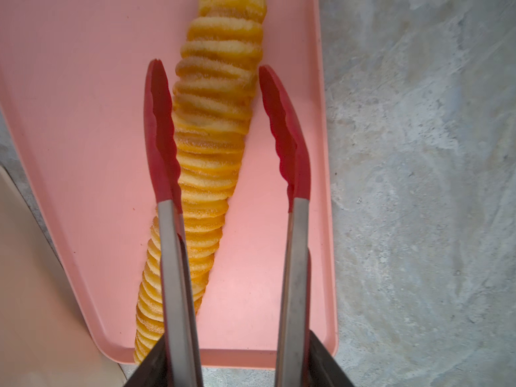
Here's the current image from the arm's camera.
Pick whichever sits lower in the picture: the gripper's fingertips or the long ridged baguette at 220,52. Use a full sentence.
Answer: The gripper's fingertips are lower in the picture.
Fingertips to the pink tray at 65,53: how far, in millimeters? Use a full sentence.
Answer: The pink tray at 65,53 lies roughly 238 mm from the fingertips.
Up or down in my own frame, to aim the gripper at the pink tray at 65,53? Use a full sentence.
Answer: For pointing at the pink tray at 65,53, the required vertical shift in the gripper's own frame is up.
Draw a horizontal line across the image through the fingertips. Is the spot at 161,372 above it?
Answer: No.
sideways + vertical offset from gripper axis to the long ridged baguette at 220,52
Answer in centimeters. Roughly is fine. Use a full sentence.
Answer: To line the gripper up with the long ridged baguette at 220,52 in its own frame, it should move 1 cm to the left and 11 cm up.
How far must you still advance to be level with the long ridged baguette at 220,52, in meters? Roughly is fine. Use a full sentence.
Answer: Only counting the approach direction, the long ridged baguette at 220,52 is forward of the fingertip plane by 0.09 m.
